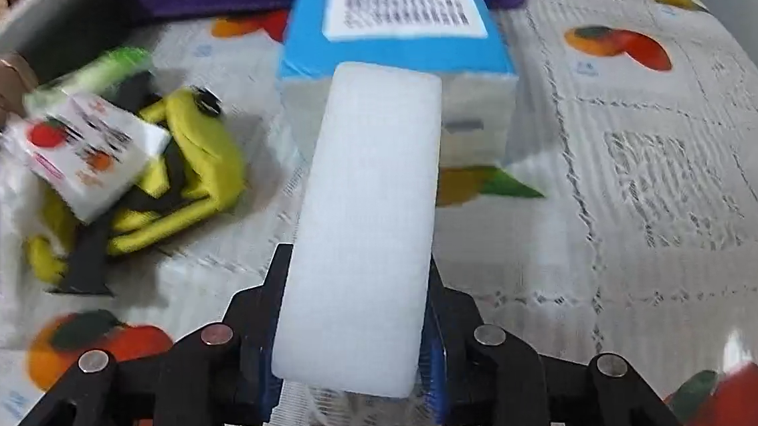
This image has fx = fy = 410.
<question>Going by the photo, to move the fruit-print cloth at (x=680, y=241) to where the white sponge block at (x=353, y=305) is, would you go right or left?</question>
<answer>Left.</answer>
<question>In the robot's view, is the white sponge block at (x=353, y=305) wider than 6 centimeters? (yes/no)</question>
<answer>No.</answer>
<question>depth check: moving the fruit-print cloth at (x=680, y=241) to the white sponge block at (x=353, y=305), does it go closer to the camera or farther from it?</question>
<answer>Closer.</answer>
